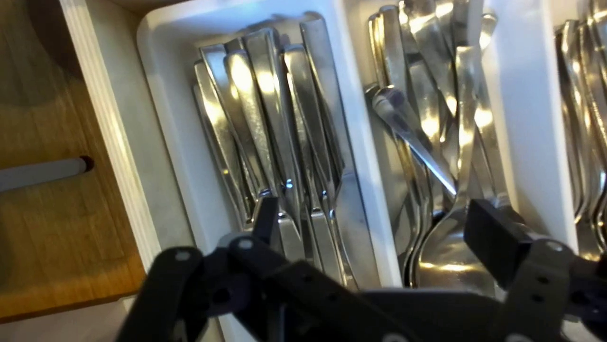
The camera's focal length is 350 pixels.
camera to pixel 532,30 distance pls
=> 21.3 centimetres.
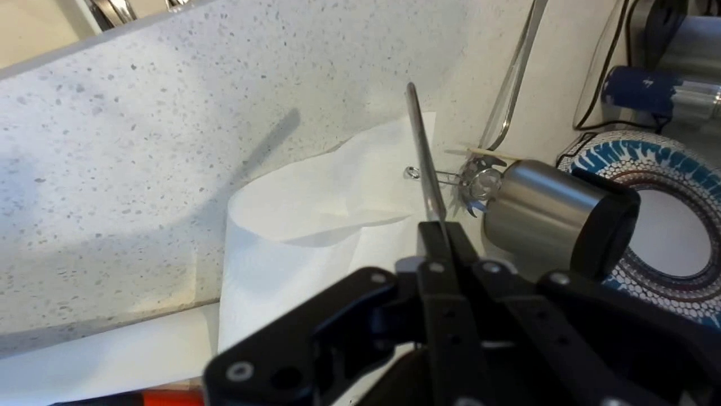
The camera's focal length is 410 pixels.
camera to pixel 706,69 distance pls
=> 109.0 centimetres.
